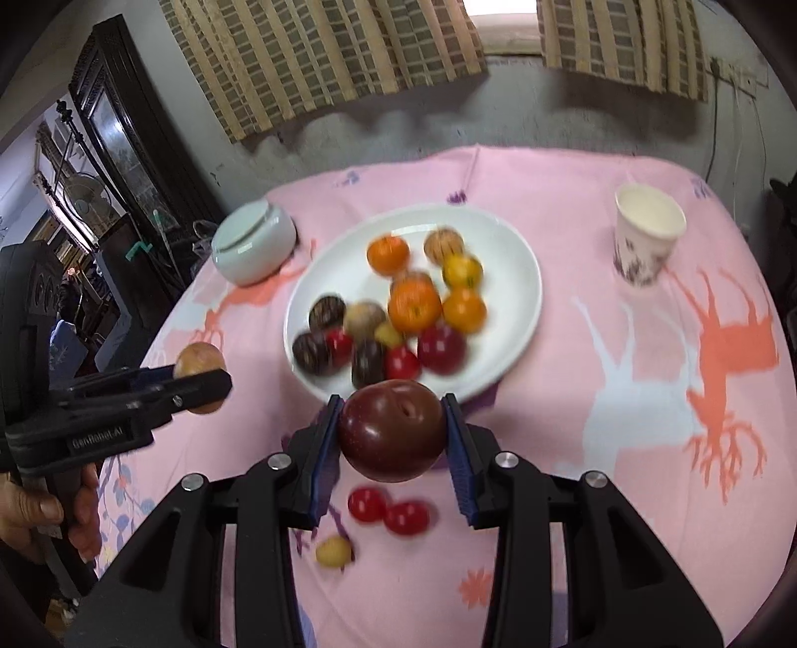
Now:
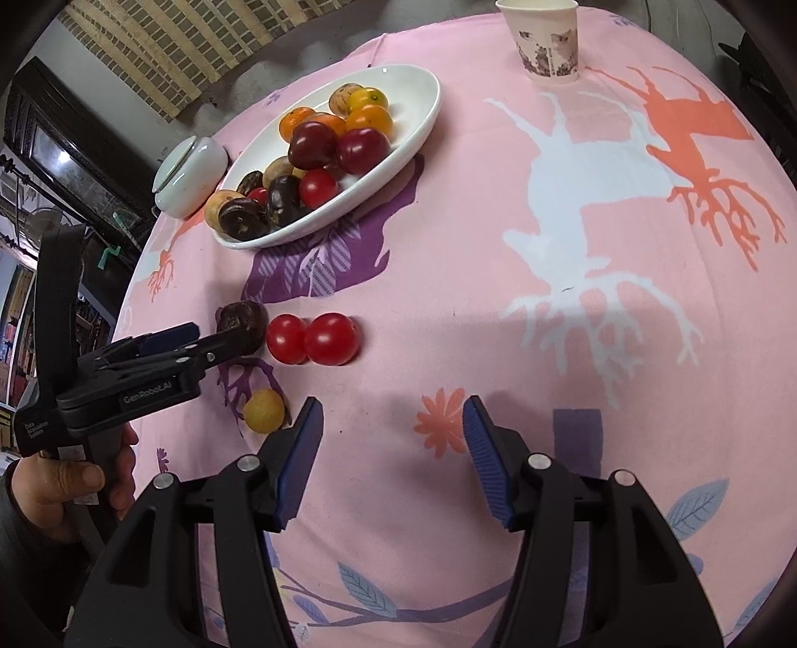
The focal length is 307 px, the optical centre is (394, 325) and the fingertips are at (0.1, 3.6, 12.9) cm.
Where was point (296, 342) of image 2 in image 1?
[374, 510]
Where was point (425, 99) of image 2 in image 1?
[517, 279]
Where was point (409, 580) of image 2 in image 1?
out of view
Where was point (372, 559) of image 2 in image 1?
out of view
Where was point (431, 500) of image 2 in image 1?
[457, 632]
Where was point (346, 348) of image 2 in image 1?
[416, 528]
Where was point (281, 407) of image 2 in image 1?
[350, 553]
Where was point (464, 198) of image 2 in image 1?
[535, 418]
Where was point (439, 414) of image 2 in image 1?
[477, 583]
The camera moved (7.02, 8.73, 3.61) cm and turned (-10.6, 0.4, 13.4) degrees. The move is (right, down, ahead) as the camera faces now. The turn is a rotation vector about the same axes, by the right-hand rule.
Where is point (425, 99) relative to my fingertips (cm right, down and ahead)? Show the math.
In image 1: (517, 279)
Lens distortion: too large to triangulate
Depth by eye ≈ 21.4 cm
Right of the camera ≈ 2.6 cm
Down from the camera ≈ -19.8 cm
From the fingertips = (right, down, depth) - fingertips = (2.6, -19.8, 21.4) - (0.1, 3.6, 12.9) = (2.5, -23.4, 8.5) cm
Between the fingers? no
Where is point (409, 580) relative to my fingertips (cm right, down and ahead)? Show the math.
In image 1: out of view, so can't triangulate
Depth by eye ≈ 11.7 cm
Right of the camera ≈ 0.8 cm
Down from the camera ≈ 13.1 cm
From the fingertips = (right, down, depth) - fingertips = (0.8, 13.1, 11.7) - (0.1, 3.6, 12.9) = (0.7, 9.5, -1.2) cm
Between the fingers? no
